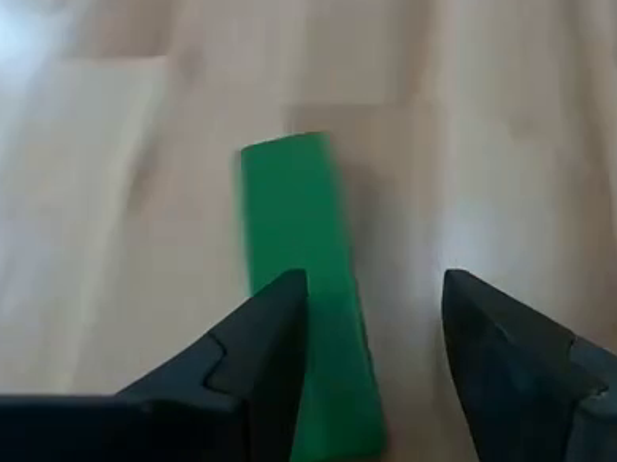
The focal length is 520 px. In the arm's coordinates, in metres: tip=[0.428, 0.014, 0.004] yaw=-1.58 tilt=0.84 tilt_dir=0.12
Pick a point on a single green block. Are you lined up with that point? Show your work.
Single green block: at (300, 256)
Where the gripper would land if lowered vertically: (384, 314)
Gap right in the image ~ -0.018 m
Gap up in the image ~ 0.010 m
Image right, in the arm's axes = (cos(yaw), sin(yaw)) = (cos(-1.58), sin(-1.58)) = (-0.009, -1.000)
Image up, in the arm's axes = (-sin(yaw), cos(yaw)) = (1.000, -0.009)
Move = gap right * image right + gap up * image up = -0.018 * (-0.009, -1.000) + 0.010 * (1.000, -0.009) = (0.010, 0.018) m
New position = tip + move = (0.428, 0.014) + (0.010, 0.018) = (0.438, 0.032) m
Length of the move = sqrt(0.010**2 + 0.018**2) = 0.021 m
Lined up (within 0.02 m)? 0.021 >= 0.02, so no
